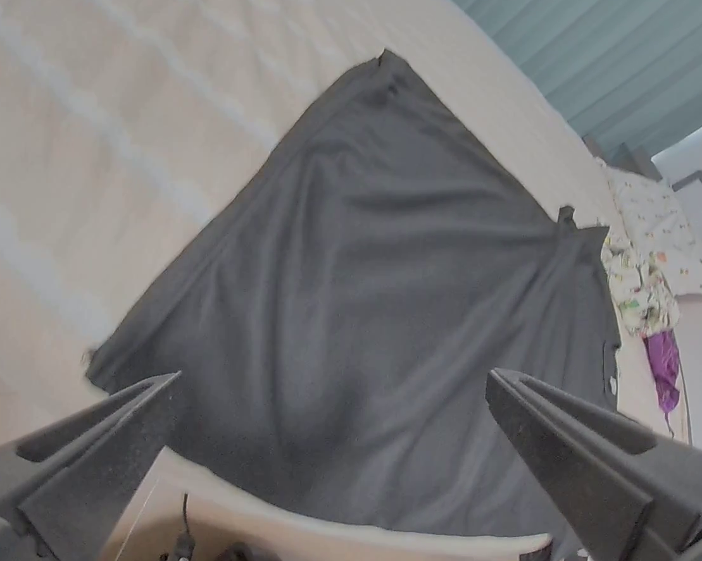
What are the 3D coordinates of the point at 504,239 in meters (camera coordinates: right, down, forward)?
(0.169, -0.041, 0.342)

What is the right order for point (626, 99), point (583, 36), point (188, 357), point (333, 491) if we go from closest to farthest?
1. point (188, 357)
2. point (333, 491)
3. point (583, 36)
4. point (626, 99)

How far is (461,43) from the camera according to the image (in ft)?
2.09

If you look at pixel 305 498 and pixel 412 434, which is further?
pixel 412 434

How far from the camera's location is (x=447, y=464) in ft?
0.64

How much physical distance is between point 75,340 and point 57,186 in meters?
0.07

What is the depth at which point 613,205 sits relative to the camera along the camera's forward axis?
3.500 ft

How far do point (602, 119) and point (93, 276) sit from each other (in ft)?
6.97

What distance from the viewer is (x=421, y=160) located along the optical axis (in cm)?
28.8

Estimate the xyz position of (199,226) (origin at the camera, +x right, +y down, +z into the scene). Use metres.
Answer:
(-0.077, -0.026, 0.155)

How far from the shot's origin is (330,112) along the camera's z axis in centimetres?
23.5

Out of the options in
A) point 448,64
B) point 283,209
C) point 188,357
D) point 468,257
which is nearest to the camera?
point 188,357

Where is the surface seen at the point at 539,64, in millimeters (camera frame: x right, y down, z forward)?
(952, -1018, 1263)

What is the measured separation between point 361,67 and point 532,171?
1.309 ft

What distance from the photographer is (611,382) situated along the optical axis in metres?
0.42

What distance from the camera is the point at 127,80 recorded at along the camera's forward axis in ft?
0.48

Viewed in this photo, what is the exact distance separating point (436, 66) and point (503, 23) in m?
1.24

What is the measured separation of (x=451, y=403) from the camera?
0.21 metres

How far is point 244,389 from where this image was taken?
0.471 feet

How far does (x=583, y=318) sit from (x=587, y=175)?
2.607ft

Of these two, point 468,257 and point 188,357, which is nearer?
point 188,357

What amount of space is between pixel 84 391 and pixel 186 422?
0.04 m

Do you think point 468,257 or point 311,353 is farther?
point 468,257
